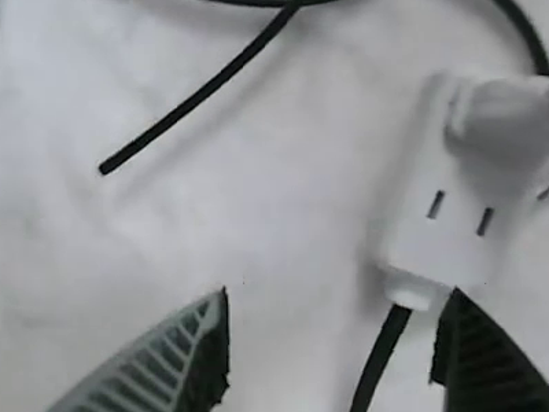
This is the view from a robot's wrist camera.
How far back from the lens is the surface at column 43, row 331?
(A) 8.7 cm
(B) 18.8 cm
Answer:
(B)
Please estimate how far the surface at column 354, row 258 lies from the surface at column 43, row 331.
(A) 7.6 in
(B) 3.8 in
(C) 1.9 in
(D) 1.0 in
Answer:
(B)
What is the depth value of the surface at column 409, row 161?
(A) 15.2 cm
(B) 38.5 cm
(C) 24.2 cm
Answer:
(A)
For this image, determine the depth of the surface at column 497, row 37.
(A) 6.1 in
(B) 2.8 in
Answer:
(A)
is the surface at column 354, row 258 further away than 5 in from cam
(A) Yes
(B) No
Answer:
(A)
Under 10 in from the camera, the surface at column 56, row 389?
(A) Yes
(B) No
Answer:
(A)
